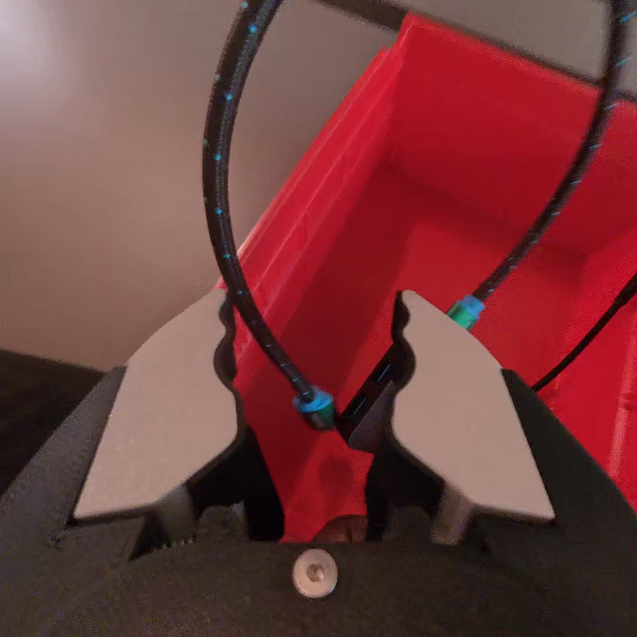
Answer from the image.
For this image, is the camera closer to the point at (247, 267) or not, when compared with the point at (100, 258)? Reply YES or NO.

YES

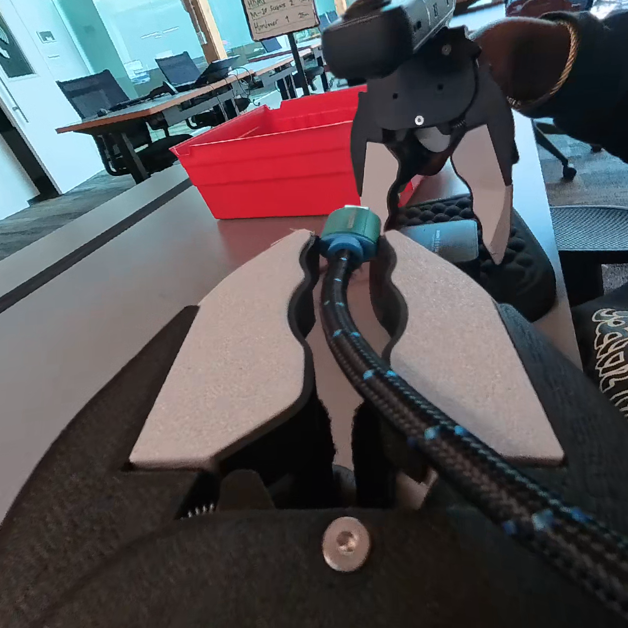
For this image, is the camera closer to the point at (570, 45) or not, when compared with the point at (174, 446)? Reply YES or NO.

NO

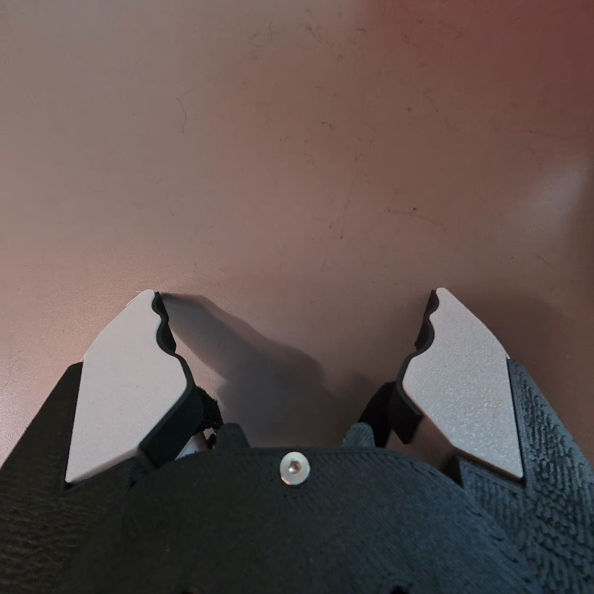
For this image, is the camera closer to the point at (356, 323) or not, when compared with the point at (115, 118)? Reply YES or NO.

YES

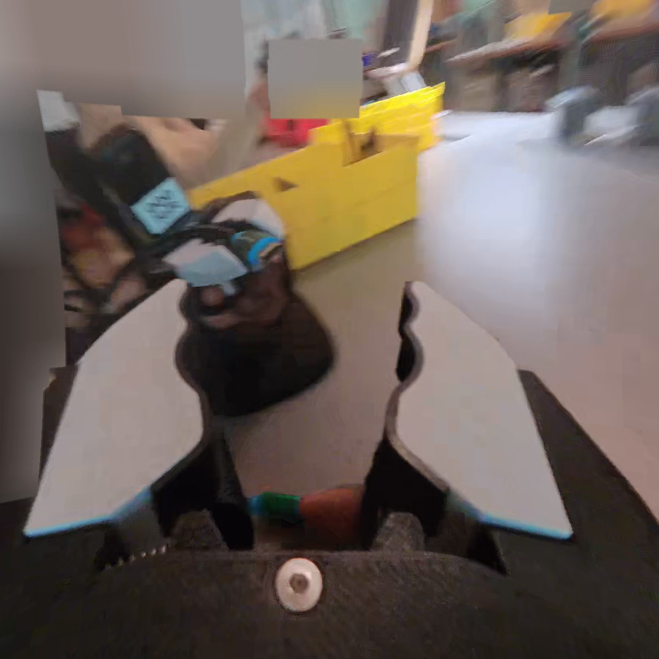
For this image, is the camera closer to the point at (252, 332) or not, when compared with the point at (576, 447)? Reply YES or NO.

NO

